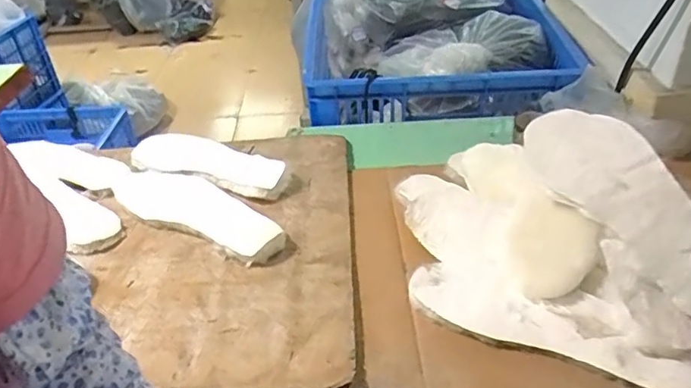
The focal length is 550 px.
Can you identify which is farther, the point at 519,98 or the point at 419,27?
the point at 419,27

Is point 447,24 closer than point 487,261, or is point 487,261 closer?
point 487,261

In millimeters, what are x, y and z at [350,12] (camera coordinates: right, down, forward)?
(10, -407, 1230)

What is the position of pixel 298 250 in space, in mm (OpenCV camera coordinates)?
(-56, 67, 652)

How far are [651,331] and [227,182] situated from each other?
52.0 cm

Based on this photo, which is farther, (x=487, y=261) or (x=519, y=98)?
(x=519, y=98)

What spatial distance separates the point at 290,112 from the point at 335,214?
1858 millimetres

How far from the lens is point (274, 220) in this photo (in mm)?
690

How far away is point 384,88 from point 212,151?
0.303 m

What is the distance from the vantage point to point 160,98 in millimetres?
2394

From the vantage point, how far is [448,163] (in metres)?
0.754

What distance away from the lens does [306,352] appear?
528mm

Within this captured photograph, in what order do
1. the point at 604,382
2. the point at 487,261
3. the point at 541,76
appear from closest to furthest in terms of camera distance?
the point at 604,382
the point at 487,261
the point at 541,76

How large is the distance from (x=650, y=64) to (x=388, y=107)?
403mm

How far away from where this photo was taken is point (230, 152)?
2.639 feet

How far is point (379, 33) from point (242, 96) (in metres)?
1.603

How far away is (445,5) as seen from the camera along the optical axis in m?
1.169

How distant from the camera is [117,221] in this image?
2.326 ft

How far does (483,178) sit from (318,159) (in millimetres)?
249

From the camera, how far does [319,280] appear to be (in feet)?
2.003

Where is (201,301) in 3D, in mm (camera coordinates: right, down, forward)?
(-156, 116, 595)

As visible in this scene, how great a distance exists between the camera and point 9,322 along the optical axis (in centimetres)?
27.5

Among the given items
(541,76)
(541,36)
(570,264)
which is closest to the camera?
(570,264)
